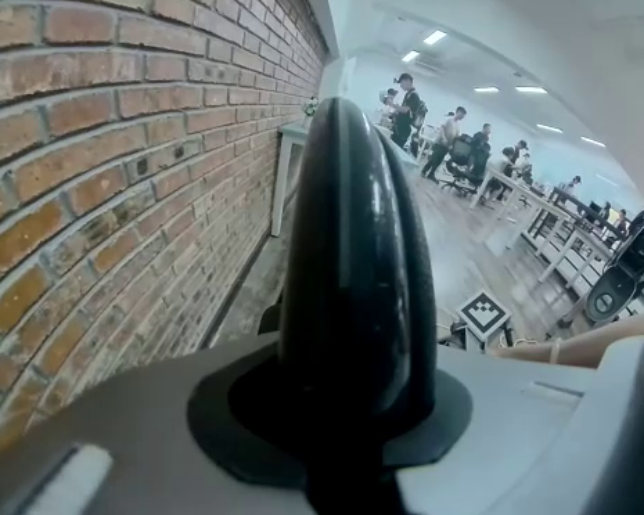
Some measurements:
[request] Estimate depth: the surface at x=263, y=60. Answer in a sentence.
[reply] Relative to the camera, the surface at x=263, y=60 sits at a depth of 0.55 m.
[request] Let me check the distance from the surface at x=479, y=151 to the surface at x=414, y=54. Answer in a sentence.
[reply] The distance separating the surface at x=479, y=151 and the surface at x=414, y=54 is roughly 2.65 m.
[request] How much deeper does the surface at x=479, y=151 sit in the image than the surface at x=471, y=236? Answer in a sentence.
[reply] Measured from the camera, the surface at x=479, y=151 sits behind the surface at x=471, y=236 by 0.61 m.
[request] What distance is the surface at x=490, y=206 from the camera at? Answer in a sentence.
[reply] The surface at x=490, y=206 is at a depth of 3.24 m.
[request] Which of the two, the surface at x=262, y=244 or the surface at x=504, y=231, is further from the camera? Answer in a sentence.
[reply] Seen from the camera, of the surface at x=262, y=244 and the surface at x=504, y=231 the further one is the surface at x=504, y=231.
